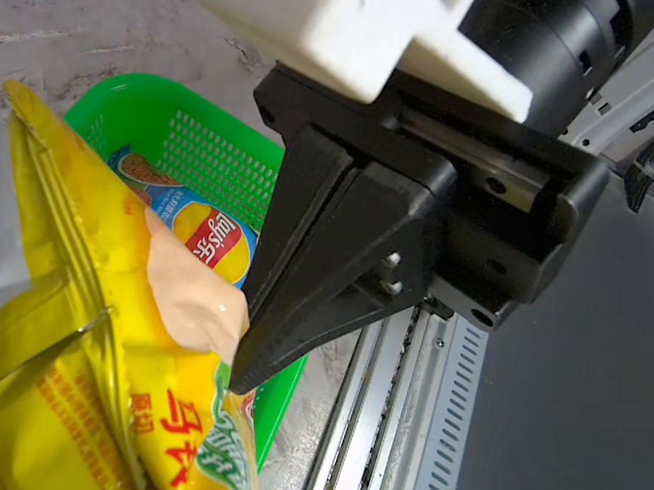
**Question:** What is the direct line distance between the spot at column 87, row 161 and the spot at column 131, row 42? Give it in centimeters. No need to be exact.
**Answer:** 53cm

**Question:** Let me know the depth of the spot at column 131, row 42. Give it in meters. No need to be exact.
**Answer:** 0.57m

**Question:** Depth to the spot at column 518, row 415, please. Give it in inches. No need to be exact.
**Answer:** 23in

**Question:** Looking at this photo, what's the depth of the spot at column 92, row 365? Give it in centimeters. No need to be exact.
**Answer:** 9cm

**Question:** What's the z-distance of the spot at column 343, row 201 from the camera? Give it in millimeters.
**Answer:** 151mm

